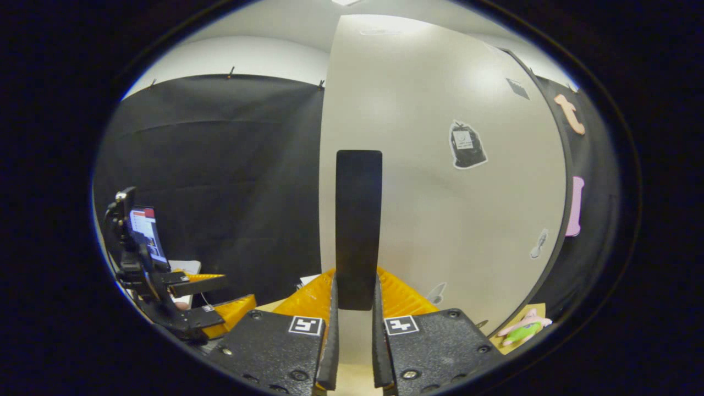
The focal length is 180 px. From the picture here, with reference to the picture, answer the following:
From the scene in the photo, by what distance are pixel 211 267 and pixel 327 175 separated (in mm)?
571

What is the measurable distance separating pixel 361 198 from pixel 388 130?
0.09 m

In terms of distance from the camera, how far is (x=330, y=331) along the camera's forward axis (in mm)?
61

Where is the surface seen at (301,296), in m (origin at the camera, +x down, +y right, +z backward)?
(0.070, -0.034, -0.097)

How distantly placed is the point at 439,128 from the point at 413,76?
83mm

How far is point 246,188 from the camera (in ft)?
1.70

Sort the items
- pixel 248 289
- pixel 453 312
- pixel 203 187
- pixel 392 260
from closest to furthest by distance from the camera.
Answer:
pixel 453 312
pixel 392 260
pixel 203 187
pixel 248 289

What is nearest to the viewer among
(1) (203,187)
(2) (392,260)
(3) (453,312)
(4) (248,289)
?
(3) (453,312)

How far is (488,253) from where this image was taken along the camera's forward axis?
0.12 meters

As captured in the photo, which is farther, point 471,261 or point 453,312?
point 471,261

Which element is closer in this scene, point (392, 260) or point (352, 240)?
point (352, 240)

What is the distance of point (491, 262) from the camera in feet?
0.39

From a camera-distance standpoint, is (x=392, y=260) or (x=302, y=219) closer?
(x=392, y=260)

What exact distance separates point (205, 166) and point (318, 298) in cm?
58.8

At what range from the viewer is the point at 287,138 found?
0.57m

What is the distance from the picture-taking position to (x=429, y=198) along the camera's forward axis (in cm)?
14.2

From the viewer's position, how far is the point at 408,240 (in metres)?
0.15

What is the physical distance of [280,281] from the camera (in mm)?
538

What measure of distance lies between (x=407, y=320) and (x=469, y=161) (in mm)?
142

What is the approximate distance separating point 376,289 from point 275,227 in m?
0.51

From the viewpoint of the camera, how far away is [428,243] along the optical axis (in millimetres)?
143

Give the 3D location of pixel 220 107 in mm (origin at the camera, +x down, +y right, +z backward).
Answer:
(-388, -480, -406)

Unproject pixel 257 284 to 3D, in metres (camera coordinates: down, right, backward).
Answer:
(0.344, -0.357, -0.516)
